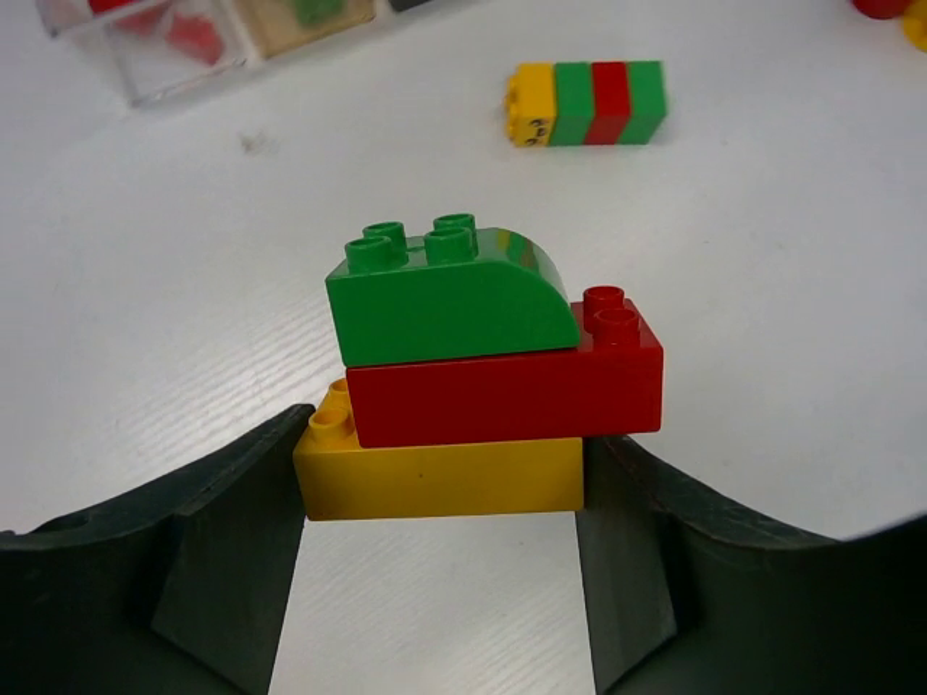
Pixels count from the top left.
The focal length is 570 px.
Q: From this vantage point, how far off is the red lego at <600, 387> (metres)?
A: about 0.112 m
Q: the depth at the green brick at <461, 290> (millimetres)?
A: about 105 mm
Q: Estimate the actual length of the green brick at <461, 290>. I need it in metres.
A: about 0.044 m
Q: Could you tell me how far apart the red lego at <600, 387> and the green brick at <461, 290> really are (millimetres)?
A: about 34 mm
